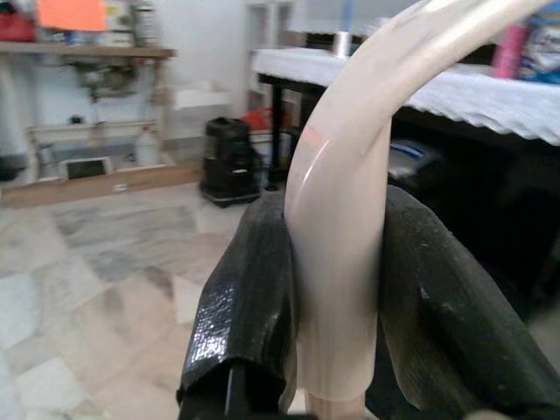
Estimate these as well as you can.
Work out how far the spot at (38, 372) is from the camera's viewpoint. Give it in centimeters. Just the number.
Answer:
89.2
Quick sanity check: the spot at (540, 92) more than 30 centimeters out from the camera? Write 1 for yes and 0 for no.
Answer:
1
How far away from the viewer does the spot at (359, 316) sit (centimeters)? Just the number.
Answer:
7.9
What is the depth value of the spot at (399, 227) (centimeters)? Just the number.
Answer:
6.7
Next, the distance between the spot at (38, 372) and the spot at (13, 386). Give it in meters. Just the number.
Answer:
0.051
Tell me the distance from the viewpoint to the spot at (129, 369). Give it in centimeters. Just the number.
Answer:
90.9
